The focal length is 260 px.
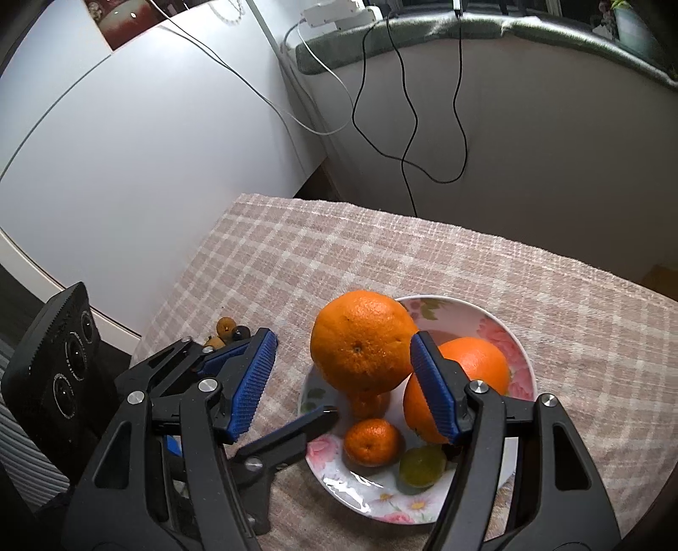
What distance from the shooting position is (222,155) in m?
0.432

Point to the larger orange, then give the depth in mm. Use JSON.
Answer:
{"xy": [362, 341], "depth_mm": 149}

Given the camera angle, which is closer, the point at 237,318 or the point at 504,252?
the point at 504,252

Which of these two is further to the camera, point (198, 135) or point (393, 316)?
point (198, 135)

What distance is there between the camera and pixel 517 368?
14.4cm

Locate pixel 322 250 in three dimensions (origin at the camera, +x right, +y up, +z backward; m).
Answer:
(-0.022, 0.020, -0.309)

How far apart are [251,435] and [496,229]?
0.633 m

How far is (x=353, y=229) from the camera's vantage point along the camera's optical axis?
1.020 ft

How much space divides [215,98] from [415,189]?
48.8 cm

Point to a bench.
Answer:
[593, 339]

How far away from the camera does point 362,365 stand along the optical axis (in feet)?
0.481

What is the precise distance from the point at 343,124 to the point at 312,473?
2.045ft

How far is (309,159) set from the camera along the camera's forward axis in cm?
62.6

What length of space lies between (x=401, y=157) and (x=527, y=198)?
29.3cm

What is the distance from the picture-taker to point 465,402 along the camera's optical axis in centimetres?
6.7

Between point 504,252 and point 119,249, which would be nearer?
point 504,252

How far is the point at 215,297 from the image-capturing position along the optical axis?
331 mm

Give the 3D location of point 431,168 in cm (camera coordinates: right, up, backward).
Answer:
(19.5, 21.5, -51.5)

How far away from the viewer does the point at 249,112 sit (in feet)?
1.457
